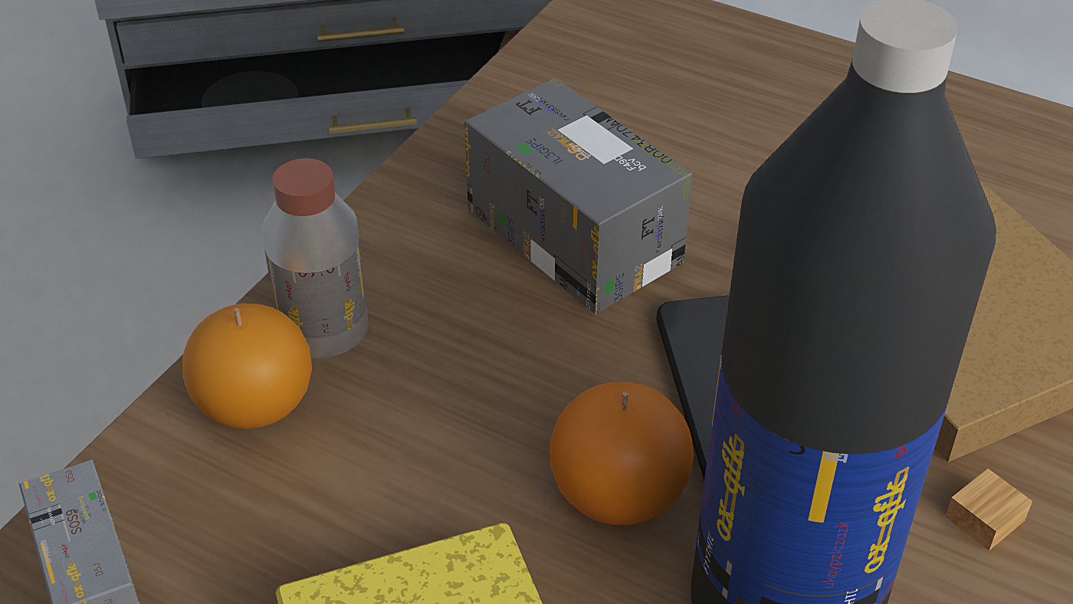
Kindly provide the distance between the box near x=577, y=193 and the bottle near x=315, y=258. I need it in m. approx. 0.146 metres
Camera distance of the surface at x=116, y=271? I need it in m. approx. 2.175 metres
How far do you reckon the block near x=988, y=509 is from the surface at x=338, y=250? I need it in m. approx. 0.342 metres
